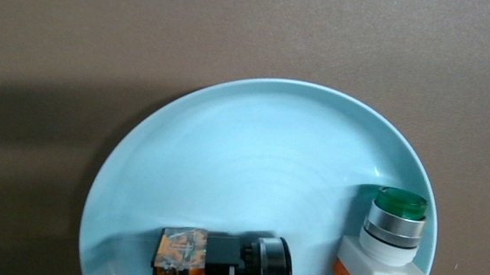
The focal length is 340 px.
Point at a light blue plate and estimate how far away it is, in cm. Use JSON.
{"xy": [286, 159], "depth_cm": 17.8}
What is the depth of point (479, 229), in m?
0.199
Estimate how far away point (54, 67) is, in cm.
16.0
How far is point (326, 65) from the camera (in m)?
0.167
